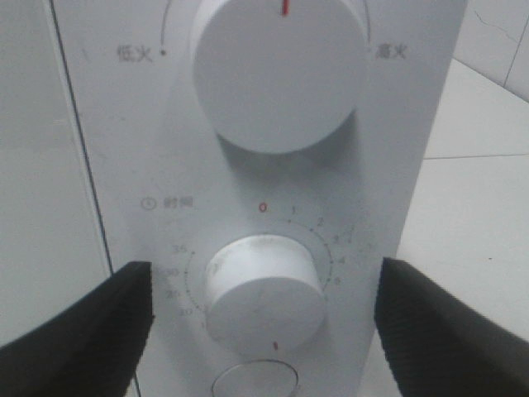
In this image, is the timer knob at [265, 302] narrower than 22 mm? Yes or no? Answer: no
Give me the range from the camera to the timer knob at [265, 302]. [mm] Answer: 124
